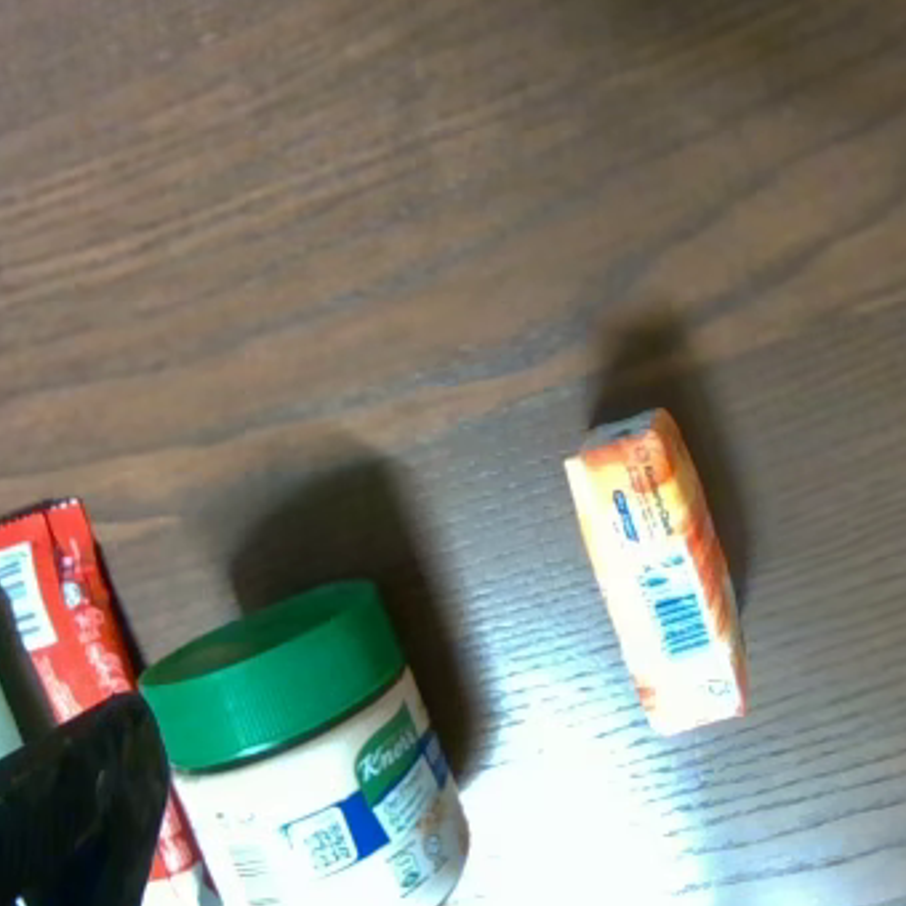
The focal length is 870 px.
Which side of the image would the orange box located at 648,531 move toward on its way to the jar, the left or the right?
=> left
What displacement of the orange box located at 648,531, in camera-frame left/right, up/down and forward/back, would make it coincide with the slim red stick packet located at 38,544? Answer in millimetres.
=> left 186, down 11 and forward 62
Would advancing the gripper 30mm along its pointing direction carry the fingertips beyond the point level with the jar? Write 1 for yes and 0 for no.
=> 0
